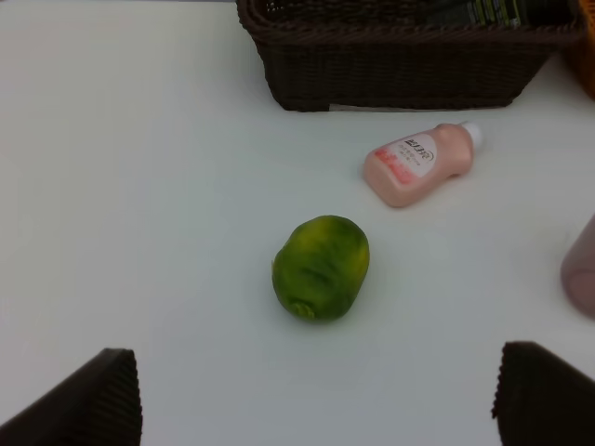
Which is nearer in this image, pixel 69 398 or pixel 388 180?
pixel 69 398

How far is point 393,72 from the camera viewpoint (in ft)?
1.53

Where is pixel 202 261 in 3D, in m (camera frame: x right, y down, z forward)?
(-0.074, 0.026, 0.413)

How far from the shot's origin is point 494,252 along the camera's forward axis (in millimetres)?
430

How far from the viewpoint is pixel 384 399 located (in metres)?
0.36

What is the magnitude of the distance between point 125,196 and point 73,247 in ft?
0.19

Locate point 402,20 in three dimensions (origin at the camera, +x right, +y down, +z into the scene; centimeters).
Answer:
(9.5, -19.7, 54.4)

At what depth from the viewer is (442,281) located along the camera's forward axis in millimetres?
412

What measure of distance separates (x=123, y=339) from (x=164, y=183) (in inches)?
5.43

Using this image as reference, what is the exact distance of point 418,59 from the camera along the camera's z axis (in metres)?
0.45

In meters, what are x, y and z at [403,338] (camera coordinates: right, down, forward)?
(0.069, 0.076, 0.383)

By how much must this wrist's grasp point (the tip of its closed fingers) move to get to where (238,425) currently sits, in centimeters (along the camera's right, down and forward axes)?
(-4.2, 9.0, 21.9)

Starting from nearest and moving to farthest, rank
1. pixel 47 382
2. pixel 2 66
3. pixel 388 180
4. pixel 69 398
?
pixel 69 398 → pixel 47 382 → pixel 388 180 → pixel 2 66

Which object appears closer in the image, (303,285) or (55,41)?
(303,285)

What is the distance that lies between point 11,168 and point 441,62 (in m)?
0.35

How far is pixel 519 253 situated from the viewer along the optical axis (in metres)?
0.43

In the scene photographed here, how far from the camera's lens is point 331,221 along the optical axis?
1.258 ft

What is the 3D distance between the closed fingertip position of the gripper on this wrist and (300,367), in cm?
25.1

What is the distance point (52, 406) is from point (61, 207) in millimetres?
374

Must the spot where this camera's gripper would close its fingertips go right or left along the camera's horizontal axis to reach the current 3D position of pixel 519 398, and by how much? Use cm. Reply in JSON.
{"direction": "right", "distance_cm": 3.9}

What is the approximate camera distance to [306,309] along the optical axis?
1.192 feet

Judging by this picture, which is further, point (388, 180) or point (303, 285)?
point (388, 180)

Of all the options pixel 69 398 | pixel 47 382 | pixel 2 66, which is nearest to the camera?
pixel 69 398

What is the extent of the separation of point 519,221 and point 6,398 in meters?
0.38

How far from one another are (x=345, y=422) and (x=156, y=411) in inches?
4.53

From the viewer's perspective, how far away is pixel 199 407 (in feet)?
1.14

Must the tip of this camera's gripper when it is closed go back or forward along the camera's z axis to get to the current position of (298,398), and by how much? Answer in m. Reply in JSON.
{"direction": "forward", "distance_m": 0.230}
